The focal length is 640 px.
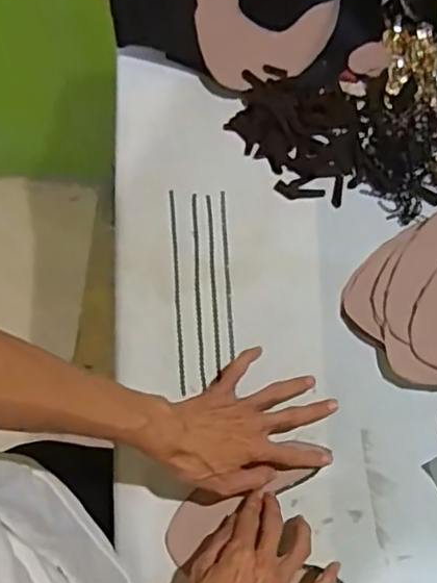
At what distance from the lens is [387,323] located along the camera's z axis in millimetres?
669

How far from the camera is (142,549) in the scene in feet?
2.03

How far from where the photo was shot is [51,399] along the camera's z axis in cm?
44.9

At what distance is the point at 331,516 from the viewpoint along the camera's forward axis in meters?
0.61

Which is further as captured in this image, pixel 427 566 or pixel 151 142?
pixel 151 142

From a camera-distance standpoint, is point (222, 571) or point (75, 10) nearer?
point (222, 571)

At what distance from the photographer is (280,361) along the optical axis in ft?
2.22

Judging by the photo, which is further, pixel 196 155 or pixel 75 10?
pixel 75 10

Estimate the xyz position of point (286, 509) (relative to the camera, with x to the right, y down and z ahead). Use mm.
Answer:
(69, 221, 621)

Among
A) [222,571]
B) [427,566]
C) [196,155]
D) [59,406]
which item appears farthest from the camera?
[196,155]

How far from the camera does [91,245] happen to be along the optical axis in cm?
161.5

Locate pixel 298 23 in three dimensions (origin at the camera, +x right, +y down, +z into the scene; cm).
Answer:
(10.1, -31.8, 81.4)

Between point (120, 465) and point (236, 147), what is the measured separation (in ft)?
1.26

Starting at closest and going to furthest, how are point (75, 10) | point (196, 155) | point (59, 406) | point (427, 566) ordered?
point (59, 406) → point (427, 566) → point (196, 155) → point (75, 10)

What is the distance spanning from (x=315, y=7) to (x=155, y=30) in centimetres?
19.5

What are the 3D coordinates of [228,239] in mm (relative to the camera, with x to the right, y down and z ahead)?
(14, -54, 733)

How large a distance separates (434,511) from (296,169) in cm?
41.3

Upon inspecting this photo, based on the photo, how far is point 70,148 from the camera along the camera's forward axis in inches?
60.88

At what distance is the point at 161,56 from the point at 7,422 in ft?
1.72

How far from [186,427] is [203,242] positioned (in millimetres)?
248

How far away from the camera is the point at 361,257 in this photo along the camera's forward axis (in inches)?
28.13

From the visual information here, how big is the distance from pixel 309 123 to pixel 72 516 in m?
0.50

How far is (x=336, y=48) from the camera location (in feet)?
2.63
